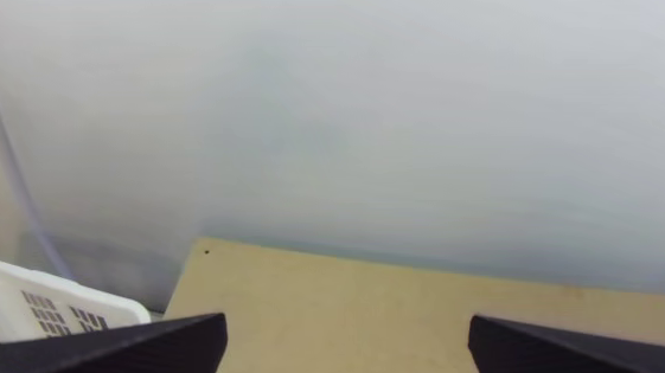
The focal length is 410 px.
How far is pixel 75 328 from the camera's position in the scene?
1.883ft

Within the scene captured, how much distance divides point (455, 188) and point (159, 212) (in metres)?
0.478

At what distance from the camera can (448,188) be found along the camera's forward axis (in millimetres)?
555

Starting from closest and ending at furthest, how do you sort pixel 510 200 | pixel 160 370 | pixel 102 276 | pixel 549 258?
pixel 160 370
pixel 510 200
pixel 549 258
pixel 102 276

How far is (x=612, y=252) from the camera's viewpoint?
0.587 meters

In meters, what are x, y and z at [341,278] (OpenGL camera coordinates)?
(0.013, -0.130, -0.565)

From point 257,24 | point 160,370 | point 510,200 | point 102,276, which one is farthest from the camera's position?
point 102,276

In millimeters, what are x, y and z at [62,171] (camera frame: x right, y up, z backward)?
(-483, 38, -617)

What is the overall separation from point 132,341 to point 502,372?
8.0 cm

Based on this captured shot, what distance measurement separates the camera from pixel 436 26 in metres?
0.418

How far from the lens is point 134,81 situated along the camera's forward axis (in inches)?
19.51

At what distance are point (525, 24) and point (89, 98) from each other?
0.583 meters

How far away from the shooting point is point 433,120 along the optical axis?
0.494 m

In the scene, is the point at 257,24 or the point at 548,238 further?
the point at 548,238

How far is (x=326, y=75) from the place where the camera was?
18.62 inches

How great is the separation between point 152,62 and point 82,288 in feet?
1.136

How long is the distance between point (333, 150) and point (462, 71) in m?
0.196

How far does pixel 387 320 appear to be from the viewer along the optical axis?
515 mm

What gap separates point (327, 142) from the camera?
0.533 m

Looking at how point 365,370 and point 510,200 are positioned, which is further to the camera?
point 510,200

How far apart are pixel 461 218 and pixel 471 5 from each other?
0.313 metres

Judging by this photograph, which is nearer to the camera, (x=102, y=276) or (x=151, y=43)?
(x=151, y=43)

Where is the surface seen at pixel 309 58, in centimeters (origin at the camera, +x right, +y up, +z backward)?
(-2.7, 15.0, -46.2)
